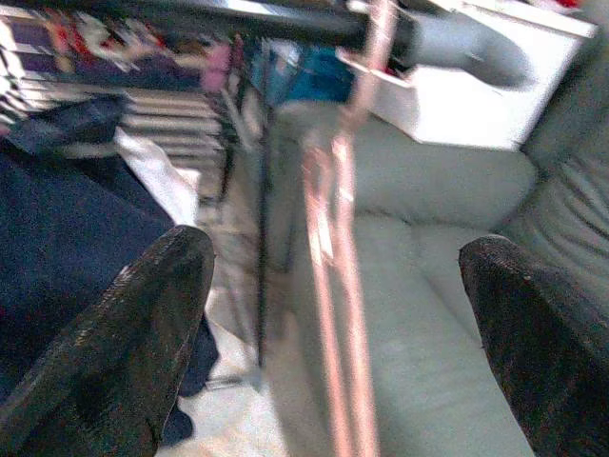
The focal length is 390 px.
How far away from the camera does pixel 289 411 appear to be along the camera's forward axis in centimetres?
85.8

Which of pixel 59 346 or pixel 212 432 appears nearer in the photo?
pixel 59 346

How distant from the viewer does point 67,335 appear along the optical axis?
6.1cm

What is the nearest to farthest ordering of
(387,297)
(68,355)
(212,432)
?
(68,355)
(387,297)
(212,432)

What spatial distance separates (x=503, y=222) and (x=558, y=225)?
126mm

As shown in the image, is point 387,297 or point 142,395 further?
point 387,297

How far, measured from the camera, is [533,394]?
0.234ft

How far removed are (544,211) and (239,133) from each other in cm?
67.1

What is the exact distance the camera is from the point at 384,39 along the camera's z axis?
0.569 feet

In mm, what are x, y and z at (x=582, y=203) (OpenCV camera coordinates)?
(553, -42, 754)

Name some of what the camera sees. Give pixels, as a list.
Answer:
- pink hanger (332, 287)

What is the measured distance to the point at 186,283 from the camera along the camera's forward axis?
0.083 meters

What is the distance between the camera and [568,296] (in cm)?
7.0

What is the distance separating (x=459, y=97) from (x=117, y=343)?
33.61 inches

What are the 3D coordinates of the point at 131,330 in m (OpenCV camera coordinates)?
(-0.029, 0.018, 0.063)

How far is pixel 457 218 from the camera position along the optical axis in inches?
33.78

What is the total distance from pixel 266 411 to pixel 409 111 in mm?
728

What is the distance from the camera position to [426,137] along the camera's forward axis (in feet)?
2.712
